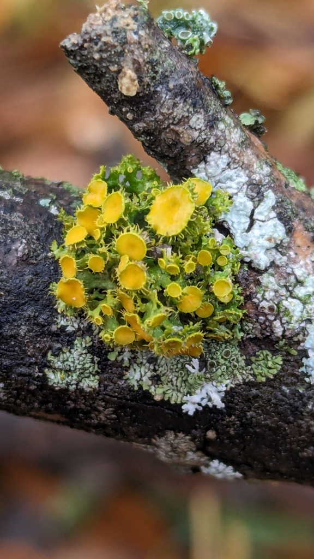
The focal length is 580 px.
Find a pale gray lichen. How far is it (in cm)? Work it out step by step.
Pixel: (243, 212)
Edges: (215, 153), (273, 260)
Apparent span = sqrt((273 - 215)**2 + (260 - 153)**2) = 122 px
Actual span ~ 1.6 cm
Distance = focal length * actual span / apparent span = 580 * 1.6 / 122 = 7.6 cm
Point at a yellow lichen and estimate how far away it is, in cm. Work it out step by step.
Pixel: (149, 261)
Edges: (86, 189), (216, 339)
Apparent span = sqrt((216 - 86)**2 + (339 - 189)**2) = 198 px
Actual span ~ 2.3 cm
Distance = focal length * actual span / apparent span = 580 * 2.3 / 198 = 6.7 cm
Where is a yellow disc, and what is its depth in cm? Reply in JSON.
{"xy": [171, 210], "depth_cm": 6.7}
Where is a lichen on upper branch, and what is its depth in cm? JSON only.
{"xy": [188, 29], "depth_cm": 7.2}
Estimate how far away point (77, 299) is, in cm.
7.0
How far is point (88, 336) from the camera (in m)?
0.076
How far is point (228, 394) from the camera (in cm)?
7.6
